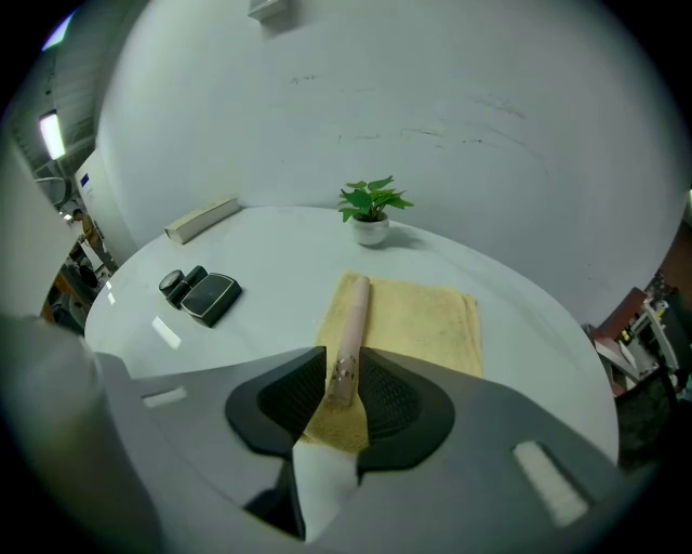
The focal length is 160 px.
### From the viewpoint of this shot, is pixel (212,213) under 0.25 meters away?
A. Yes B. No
B

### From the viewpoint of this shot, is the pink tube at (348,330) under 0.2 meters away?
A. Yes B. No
A

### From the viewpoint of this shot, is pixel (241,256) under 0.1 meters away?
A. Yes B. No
B

